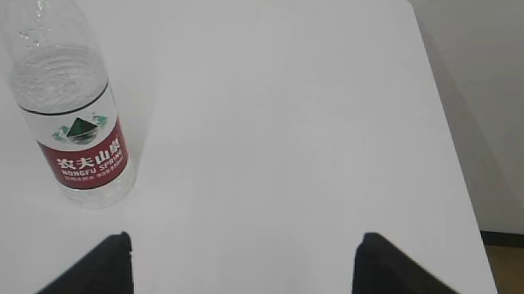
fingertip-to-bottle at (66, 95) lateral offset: left: 11.1 cm
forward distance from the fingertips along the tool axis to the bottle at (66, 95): 17.6 cm
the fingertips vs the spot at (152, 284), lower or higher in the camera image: higher
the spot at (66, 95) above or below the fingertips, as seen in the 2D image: above
